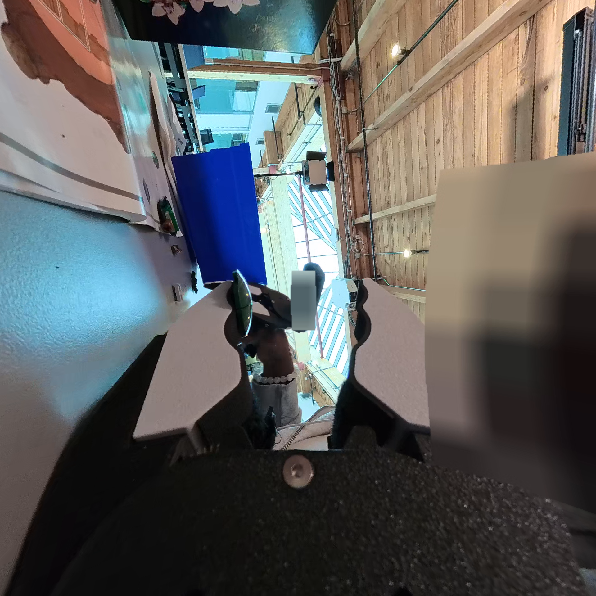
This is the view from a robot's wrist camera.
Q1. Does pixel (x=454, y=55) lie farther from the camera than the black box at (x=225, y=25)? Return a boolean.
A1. true

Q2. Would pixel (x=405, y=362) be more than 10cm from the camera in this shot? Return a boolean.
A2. false

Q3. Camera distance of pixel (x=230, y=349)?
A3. ~8.3cm

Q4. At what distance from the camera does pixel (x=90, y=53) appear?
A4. ~9.2cm

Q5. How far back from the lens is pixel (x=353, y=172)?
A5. ~439.0cm

